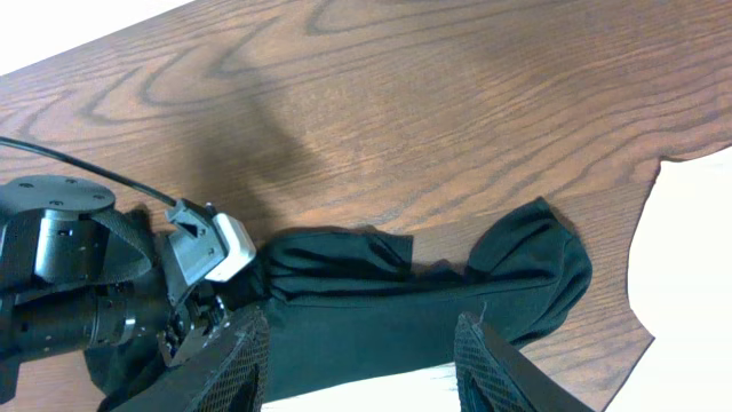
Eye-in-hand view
How far ahead of your fingertips is the cloth at 361,316, counting only the way the gripper faces?
A: 352 mm B: 107 mm C: 159 mm D: 237 mm

D

